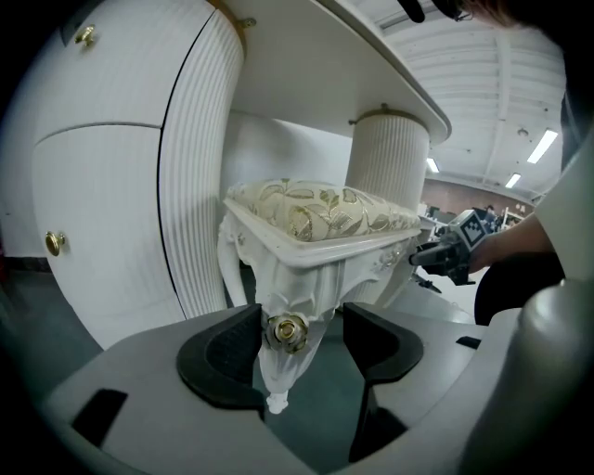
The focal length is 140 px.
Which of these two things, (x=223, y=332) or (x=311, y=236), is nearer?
(x=223, y=332)

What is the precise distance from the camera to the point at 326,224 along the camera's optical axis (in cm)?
7.3

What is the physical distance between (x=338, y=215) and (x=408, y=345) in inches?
2.66

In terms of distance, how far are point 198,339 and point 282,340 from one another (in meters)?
0.048

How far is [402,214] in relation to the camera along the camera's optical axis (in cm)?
14.3

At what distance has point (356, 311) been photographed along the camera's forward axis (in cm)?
7.0

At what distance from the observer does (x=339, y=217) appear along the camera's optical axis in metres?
0.076

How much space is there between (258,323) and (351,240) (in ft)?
0.257

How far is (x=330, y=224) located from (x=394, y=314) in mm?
57

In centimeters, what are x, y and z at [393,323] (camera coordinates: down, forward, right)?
(3.8, 4.9, 4.2)

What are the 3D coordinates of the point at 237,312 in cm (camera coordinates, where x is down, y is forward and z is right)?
(4.0, 6.5, -3.3)

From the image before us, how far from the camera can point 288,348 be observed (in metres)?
0.071

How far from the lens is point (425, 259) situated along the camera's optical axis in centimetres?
23.3

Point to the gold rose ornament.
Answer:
[286,333]

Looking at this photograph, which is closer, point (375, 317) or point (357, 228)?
point (375, 317)

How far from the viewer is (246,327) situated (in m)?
0.061

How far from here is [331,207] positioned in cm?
7.5

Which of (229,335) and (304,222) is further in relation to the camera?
(304,222)
